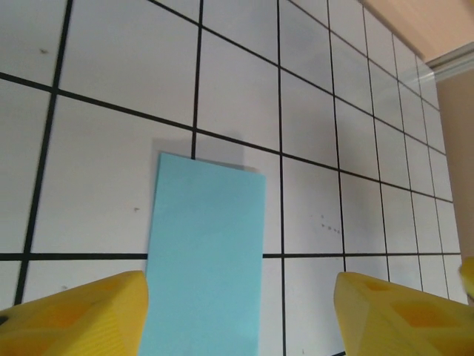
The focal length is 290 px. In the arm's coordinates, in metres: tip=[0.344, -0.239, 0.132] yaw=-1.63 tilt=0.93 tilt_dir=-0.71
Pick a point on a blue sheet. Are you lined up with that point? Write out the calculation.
Blue sheet: at (204, 265)
Spot straight below the gripper: (118, 267)
Gap right in the image: about 0.064 m
Gap up in the image: about 0.000 m
Image right, in the arm's axes = (cos(yaw), sin(yaw)) = (cos(-1.63), sin(-1.63)) = (-0.059, -0.998)
Image up, in the arm's axes = (-sin(yaw), cos(yaw)) = (0.998, -0.059)
Move = gap right * image right + gap up * image up = 0.064 * (-0.059, -0.998) + 0.000 * (0.998, -0.059) = (-0.004, -0.064) m
Goal = tip + move = (0.344, -0.239) + (-0.004, -0.064) = (0.340, -0.303) m
Distance to move = sqrt((-0.004)^2 + (-0.064)^2) = 0.064 m
Lined up (within 0.02 m)? 0.064 >= 0.02, so no
